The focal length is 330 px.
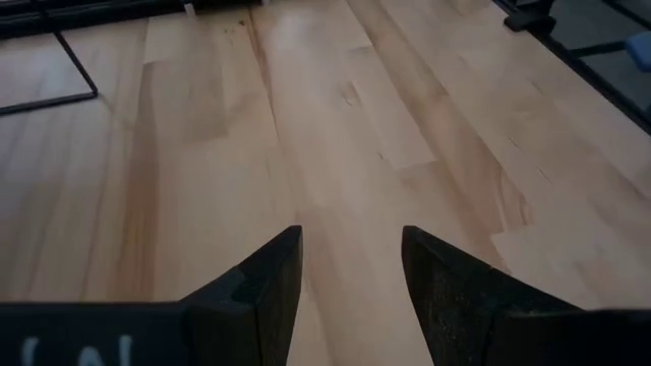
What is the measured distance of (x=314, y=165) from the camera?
0.967 ft

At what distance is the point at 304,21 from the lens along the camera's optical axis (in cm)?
43.9

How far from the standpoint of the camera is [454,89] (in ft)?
1.145

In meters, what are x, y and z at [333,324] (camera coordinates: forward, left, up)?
(0.216, -0.003, -0.091)

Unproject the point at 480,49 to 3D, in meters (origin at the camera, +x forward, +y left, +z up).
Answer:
(0.391, -0.183, 0.164)

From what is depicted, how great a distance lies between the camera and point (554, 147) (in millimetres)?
298

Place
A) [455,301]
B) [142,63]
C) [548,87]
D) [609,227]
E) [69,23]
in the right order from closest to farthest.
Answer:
[455,301]
[609,227]
[548,87]
[142,63]
[69,23]

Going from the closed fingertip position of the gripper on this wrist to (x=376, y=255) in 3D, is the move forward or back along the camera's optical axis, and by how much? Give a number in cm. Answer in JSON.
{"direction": "forward", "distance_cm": 13.4}

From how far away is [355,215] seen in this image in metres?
0.264

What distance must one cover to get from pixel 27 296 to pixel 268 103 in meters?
0.251

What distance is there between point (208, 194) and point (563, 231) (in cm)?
28.5

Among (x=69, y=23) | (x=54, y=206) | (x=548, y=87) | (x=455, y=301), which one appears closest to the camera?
(x=455, y=301)

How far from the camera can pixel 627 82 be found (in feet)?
1.144

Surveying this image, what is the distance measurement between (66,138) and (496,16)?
528mm

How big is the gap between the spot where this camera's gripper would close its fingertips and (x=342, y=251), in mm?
139

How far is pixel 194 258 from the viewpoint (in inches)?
9.68

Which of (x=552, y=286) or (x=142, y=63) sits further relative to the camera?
(x=142, y=63)

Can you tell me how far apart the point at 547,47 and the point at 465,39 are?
96 millimetres

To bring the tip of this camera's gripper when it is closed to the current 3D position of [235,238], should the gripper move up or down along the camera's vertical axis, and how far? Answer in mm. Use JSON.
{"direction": "down", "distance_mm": 21}

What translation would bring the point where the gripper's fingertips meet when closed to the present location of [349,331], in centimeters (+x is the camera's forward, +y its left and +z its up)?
(10.3, -0.4, -7.6)

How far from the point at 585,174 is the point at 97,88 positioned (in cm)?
49.2

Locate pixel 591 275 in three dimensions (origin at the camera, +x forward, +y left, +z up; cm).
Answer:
(22.9, -18.6, -6.3)

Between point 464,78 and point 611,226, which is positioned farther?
point 464,78

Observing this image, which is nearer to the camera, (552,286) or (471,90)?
(552,286)

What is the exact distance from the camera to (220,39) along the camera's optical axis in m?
0.421

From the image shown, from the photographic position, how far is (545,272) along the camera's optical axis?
0.231 m

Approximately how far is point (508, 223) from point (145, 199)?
0.297 meters
